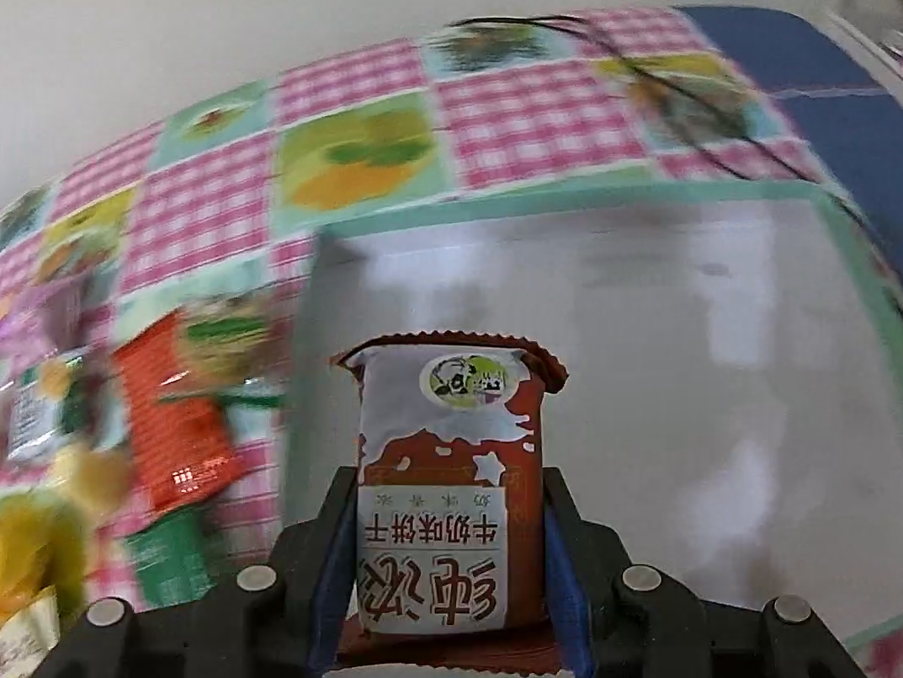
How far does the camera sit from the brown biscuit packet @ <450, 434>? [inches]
4.2 in
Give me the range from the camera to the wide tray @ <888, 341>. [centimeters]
19.0 cm
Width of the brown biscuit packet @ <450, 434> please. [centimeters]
3.8 cm
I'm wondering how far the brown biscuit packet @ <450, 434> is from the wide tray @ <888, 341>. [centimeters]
24.0 cm
